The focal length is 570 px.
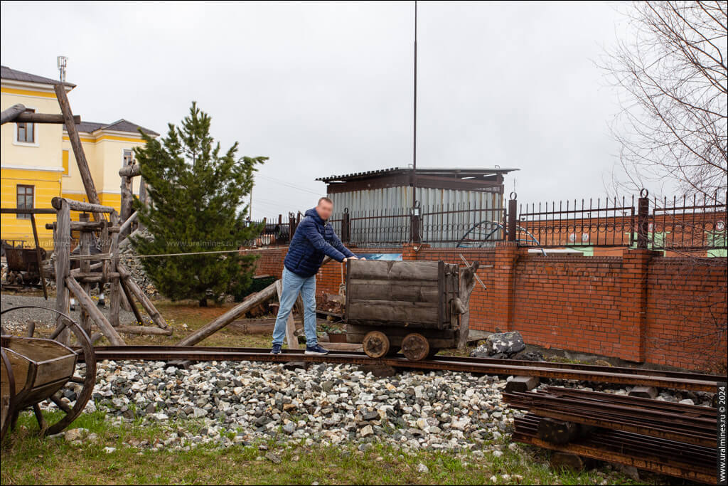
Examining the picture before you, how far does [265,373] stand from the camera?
22.4 ft

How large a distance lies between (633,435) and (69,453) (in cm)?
446

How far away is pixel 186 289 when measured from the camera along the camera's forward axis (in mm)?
14867

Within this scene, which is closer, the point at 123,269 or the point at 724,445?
the point at 724,445

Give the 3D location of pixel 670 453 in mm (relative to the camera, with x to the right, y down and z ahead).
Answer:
(2240, 1540, 4164)

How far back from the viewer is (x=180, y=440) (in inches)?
194

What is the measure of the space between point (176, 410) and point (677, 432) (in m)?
4.51

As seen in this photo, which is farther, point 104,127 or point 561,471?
point 104,127

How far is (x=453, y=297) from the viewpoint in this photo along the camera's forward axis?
668 cm

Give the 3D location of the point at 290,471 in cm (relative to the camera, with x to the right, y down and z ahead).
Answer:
(-55, 172, 429)

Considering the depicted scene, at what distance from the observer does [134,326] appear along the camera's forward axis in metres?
11.3

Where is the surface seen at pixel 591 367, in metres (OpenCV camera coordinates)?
(2.79, 1.52, 6.97)

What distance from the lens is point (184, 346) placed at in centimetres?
829

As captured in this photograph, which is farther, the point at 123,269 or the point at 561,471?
the point at 123,269

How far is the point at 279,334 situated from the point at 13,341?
3176mm

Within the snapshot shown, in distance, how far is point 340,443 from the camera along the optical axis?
4945 millimetres

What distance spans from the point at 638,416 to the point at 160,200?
44.1ft

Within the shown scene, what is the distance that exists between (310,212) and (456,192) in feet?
39.8

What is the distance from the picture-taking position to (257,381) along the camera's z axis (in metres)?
6.45

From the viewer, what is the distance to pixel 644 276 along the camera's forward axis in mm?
9117

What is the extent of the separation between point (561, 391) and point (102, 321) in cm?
720

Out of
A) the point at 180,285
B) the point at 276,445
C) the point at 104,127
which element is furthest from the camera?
the point at 104,127

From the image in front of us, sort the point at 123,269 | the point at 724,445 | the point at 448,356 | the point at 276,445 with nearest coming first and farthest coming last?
the point at 724,445 → the point at 276,445 → the point at 448,356 → the point at 123,269
